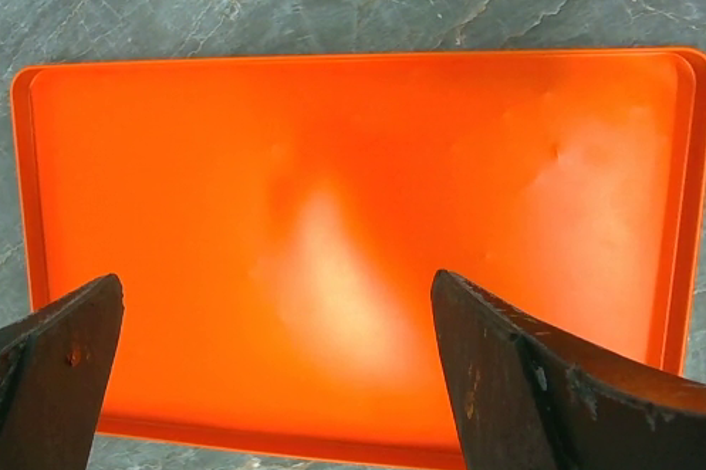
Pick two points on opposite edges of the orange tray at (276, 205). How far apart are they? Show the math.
Real size ≈ 33.1 cm
Opposite edges: (29, 270), (695, 257)
Apparent size = √((695 - 29)² + (270 - 257)²) = 666 px
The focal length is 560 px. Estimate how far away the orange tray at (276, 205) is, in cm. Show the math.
Depth = focal length · real size / apparent size = 560 · 33.1 / 666 = 27.8 cm
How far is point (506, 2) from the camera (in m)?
0.245
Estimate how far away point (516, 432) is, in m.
0.096
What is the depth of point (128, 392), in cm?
31.7
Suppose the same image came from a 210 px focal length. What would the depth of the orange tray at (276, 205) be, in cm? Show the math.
Depth = focal length · real size / apparent size = 210 · 33.1 / 666 = 10.4 cm
